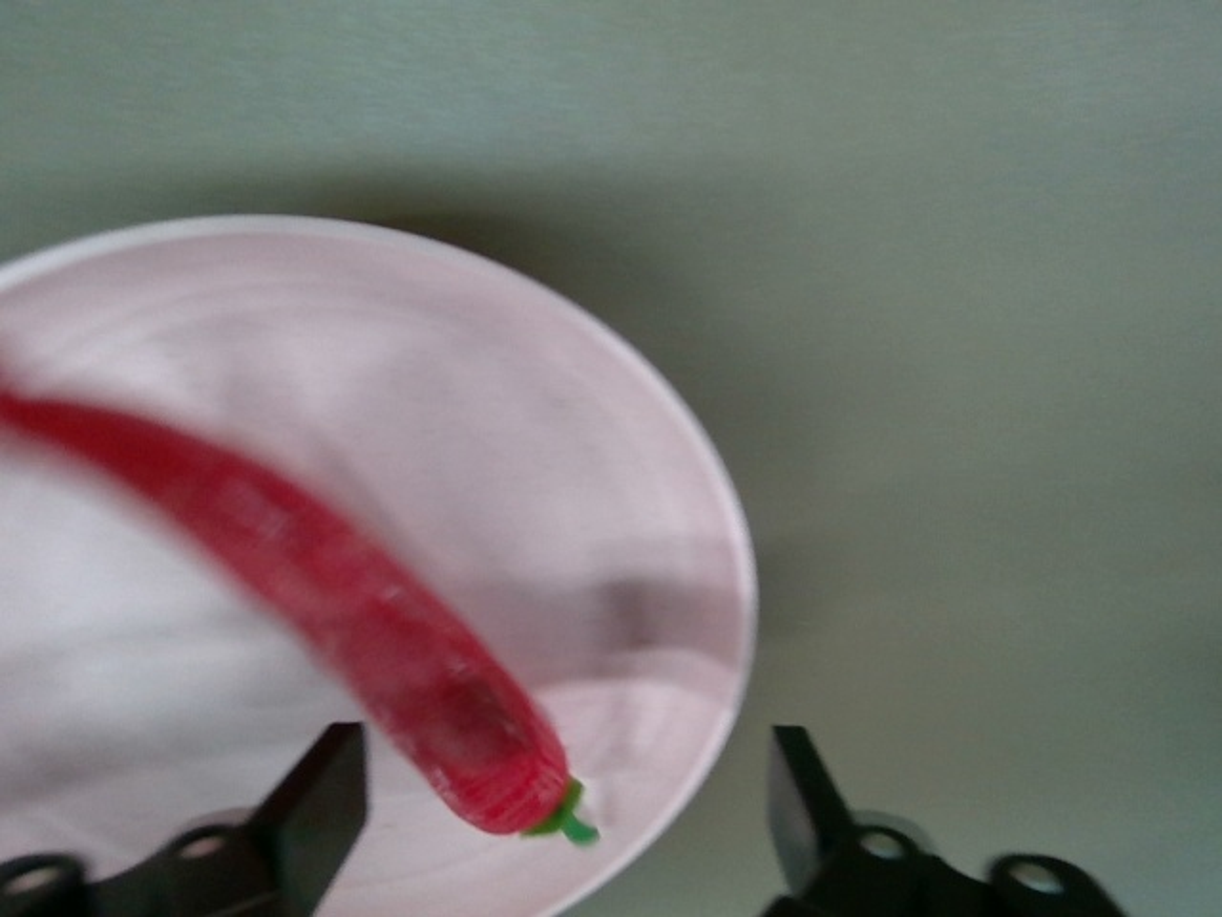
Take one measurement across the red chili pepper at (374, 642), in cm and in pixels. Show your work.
True size ≈ 13.1 cm
Opposite edges: (95, 405), (562, 802)
Size in pixels = sqrt((562 - 95)^2 + (802 - 405)^2) = 613 px
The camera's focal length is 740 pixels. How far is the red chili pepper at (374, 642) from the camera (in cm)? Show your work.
Depth = focal length * true size / size in pixels = 740 * 13.1 / 613 = 15.8 cm
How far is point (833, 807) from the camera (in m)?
0.119
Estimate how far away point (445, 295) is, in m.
0.148
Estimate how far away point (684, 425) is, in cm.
16.3
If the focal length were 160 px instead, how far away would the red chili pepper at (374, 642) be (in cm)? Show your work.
Depth = focal length * true size / size in pixels = 160 * 13.1 / 613 = 3.4 cm
